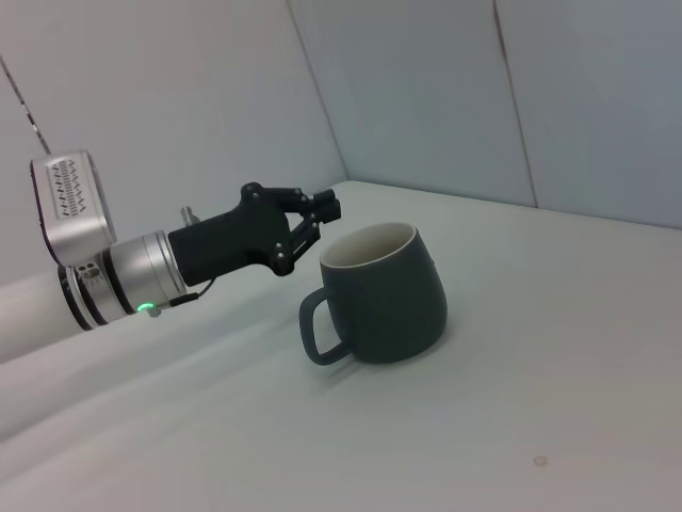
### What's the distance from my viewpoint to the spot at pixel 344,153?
approx. 98.0 centimetres

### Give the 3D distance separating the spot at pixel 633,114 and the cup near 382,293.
approx. 26.1 centimetres

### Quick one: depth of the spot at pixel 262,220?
approx. 51.0 centimetres

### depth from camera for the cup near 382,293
approx. 47.7 centimetres

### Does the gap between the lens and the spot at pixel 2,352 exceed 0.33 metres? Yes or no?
yes

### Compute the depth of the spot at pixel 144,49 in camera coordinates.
approx. 83.3 centimetres

